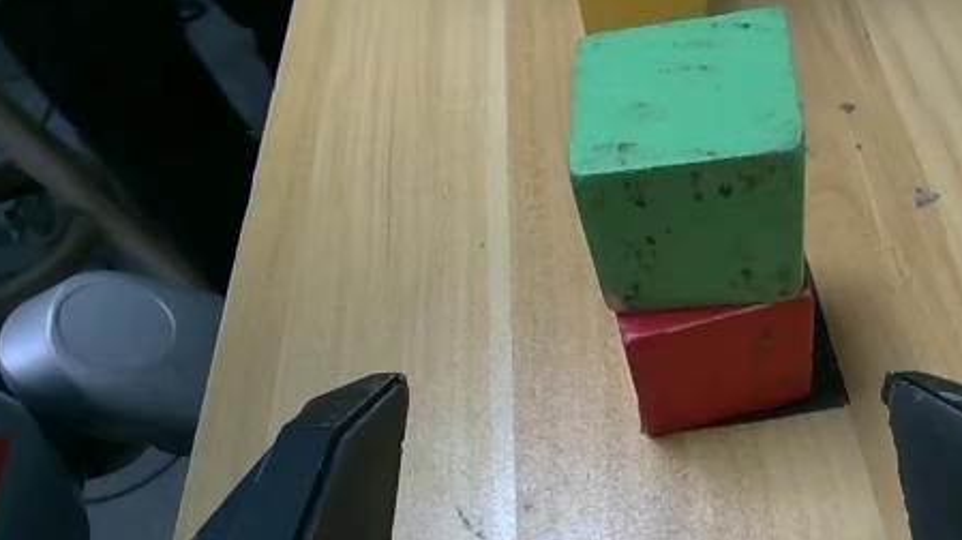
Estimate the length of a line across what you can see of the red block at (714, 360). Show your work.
True size ≈ 4.0 cm
Endpoints: (632, 378), (814, 340)
Size in pixels = √((814 − 632)² + (378 − 340)²) = 186 px
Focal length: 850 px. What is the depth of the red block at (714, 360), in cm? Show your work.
Distance from the camera = focal length × true size / size in pixels = 850 × 4.0 / 186 = 18.3 cm
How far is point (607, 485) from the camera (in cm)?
19.8
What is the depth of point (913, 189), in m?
0.229
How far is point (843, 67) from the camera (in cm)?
26.2
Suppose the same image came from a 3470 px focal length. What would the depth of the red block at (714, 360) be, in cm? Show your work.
Distance from the camera = focal length × true size / size in pixels = 3470 × 4.0 / 186 = 74.6 cm
